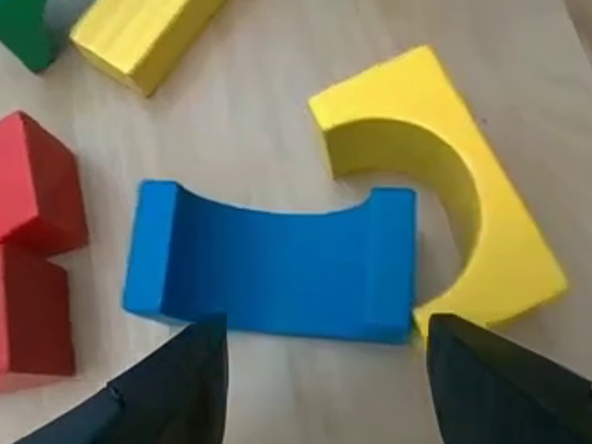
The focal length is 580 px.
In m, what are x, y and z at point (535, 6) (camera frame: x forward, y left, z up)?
(0.160, -0.064, 0.057)

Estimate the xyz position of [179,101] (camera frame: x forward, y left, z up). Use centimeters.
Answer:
(16.6, 3.3, 3.4)

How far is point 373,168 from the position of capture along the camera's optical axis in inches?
5.87

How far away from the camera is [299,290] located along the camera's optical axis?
0.441ft

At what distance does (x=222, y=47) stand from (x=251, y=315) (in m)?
0.080

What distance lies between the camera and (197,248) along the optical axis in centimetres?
13.1

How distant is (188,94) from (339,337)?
81 millimetres

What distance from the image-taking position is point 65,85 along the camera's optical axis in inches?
6.78

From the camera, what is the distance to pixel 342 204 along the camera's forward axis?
0.151 metres

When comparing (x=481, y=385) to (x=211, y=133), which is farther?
(x=211, y=133)

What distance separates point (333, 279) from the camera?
5.14 inches

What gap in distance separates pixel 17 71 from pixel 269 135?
0.272ft

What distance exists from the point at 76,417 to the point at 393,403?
0.087 metres

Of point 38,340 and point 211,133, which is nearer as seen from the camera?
point 38,340

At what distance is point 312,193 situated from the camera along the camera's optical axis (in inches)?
6.01

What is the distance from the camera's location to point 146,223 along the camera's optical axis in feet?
0.413

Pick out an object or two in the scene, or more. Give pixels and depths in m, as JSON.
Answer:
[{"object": "blue arch block", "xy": [270, 261], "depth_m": 0.137}, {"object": "yellow arch block", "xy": [441, 189], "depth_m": 0.141}]

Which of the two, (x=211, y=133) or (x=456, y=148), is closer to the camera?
(x=456, y=148)
